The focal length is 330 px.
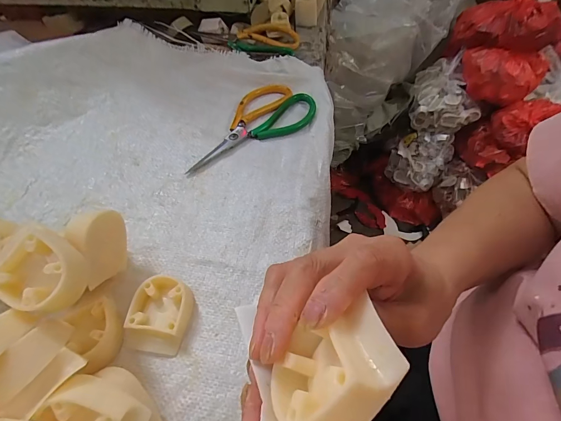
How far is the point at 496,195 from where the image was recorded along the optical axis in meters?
0.290

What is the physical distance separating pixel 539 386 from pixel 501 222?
0.117 metres

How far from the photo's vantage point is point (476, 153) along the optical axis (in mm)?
1044

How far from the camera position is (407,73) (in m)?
1.074

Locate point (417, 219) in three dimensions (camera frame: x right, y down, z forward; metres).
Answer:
(0.492, 0.033, 1.182)

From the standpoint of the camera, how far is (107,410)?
0.645 feet

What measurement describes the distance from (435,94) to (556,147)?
2.920ft

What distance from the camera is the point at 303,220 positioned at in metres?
0.346

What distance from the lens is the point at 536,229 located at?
0.902ft

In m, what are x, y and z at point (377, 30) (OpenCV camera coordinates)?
(0.276, -0.511, 0.932)

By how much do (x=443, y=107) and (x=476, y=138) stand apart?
149 millimetres

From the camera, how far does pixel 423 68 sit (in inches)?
43.63

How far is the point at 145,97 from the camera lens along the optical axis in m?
0.476

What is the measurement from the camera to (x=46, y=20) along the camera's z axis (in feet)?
2.018

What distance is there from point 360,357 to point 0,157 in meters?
0.495

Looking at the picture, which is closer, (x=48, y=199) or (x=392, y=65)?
(x=48, y=199)

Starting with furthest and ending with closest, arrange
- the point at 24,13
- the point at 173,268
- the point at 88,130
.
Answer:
the point at 24,13 → the point at 88,130 → the point at 173,268

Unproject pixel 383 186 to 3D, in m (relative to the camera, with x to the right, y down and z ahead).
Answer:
(0.381, -0.090, 1.218)

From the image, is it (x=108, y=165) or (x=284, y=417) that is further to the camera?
(x=108, y=165)

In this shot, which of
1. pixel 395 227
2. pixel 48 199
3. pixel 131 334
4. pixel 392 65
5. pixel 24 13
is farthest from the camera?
pixel 395 227

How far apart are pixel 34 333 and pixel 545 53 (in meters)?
1.320

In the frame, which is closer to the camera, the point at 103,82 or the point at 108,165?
the point at 108,165

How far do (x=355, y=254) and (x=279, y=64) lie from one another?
41.7 cm
